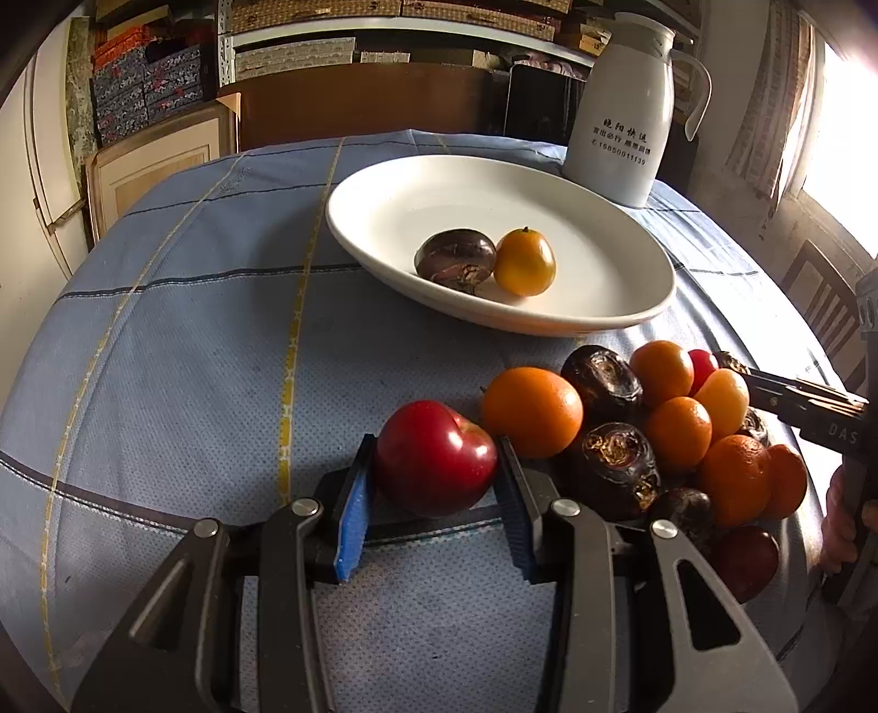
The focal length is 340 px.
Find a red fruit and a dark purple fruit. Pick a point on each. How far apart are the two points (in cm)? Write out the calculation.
Red fruit: pixel (434, 459), depth ≈ 9.4 cm
Dark purple fruit: pixel (455, 258), depth ≈ 15.6 cm
Offset in the image plane ≈ 7.8 cm
Depth offset = 15.6 - 9.4 = 6.2 cm
Distance = sqrt(offset in the image plane^2 + depth offset^2) = sqrt(7.8^2 + 6.2^2) = 10.0 cm
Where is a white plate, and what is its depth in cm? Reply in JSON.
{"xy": [614, 278], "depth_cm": 22.5}
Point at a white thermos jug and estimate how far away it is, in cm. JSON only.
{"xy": [626, 107], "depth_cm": 28.6}
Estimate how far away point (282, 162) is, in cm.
36.6
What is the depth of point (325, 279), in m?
0.201
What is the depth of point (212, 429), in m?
0.129
